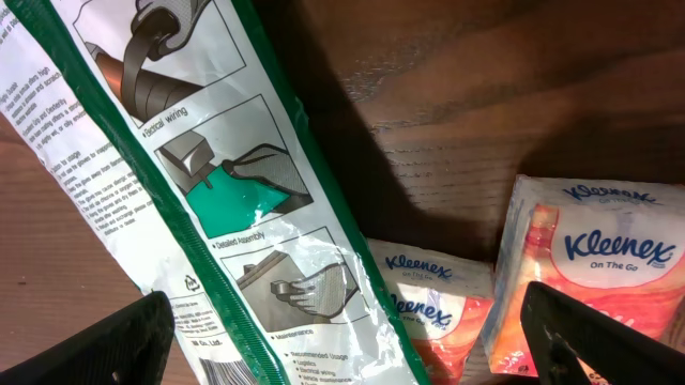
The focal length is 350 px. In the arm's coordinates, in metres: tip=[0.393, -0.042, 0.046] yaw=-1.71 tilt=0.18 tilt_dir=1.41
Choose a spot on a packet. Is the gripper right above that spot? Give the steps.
Packet: at (593, 242)
Spot straight below the gripper: (353, 259)
Error right in the picture ~ 0.072 m
Error up in the picture ~ 0.015 m
Picture right, in the arm's axes = (cos(yaw), sin(yaw)) = (cos(-1.71), sin(-1.71)) = (-0.139, -0.990)
Picture up, in the arm's axes = (-sin(yaw), cos(yaw)) = (0.990, -0.139)
Move = error right * picture right + error up * picture up = 0.072 * (-0.139, -0.990) + 0.015 * (0.990, -0.139) = (0.005, -0.073) m
Goal = tip + move = (0.393, -0.042) + (0.005, -0.073) = (0.398, -0.115) m
Distance to move = sqrt(0.005**2 + (-0.073)**2) = 0.073 m
Lined up (within 0.02 m)? 0.073 >= 0.02, so no
